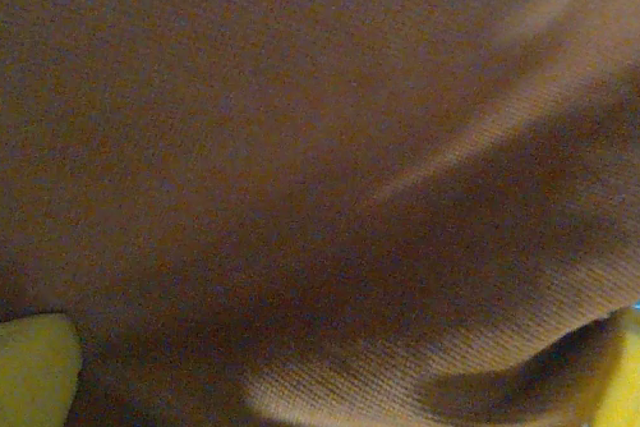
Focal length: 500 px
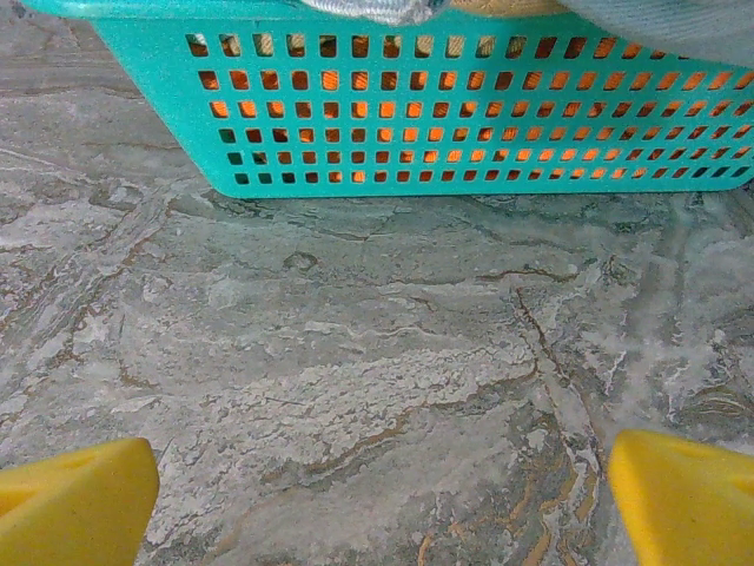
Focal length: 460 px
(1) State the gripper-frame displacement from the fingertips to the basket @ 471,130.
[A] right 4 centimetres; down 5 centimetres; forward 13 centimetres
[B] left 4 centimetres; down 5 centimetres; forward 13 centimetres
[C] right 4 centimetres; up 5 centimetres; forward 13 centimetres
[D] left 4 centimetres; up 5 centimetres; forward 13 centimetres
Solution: [C]
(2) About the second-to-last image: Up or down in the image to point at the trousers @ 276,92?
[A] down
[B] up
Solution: [B]
